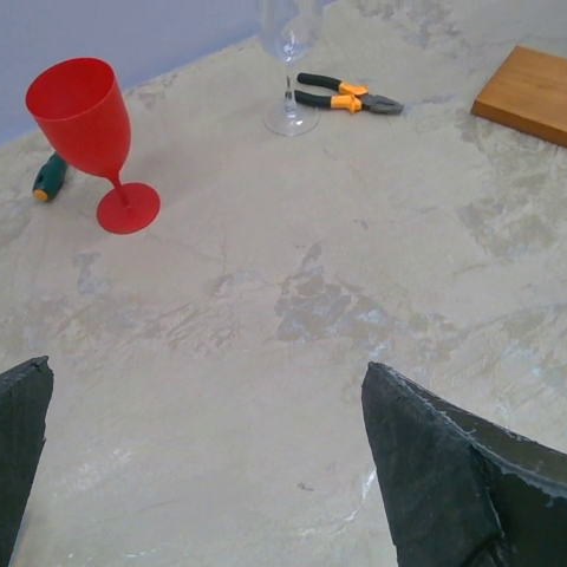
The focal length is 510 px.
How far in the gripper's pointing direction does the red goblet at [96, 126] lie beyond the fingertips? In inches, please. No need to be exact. 12 inches
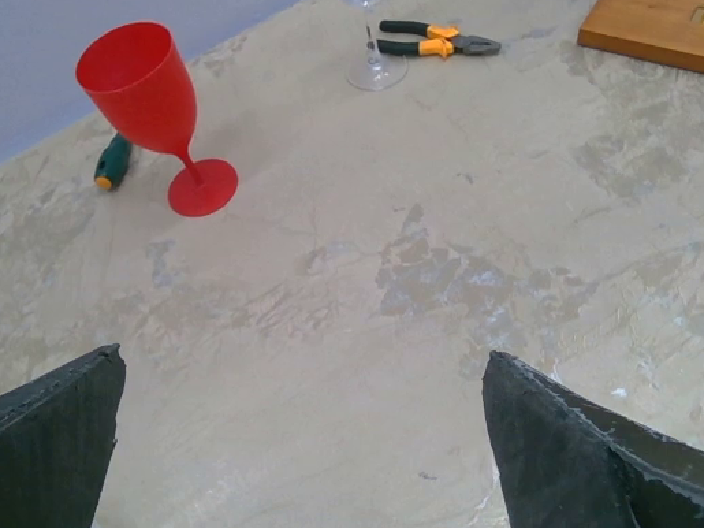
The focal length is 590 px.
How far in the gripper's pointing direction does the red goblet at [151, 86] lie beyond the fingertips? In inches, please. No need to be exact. 13 inches
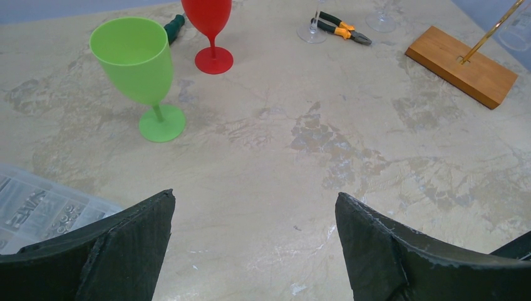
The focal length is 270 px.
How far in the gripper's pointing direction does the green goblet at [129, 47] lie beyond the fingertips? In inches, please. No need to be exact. 10 inches
